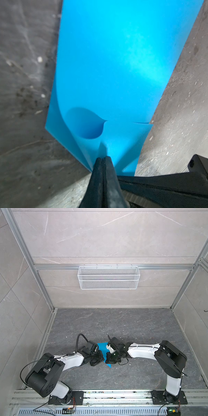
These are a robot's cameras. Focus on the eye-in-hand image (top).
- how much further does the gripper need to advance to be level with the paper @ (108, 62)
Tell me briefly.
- 0.3 in forward.
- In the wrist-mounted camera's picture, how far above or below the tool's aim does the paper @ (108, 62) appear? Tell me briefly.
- Around 2.9 in up, I think.
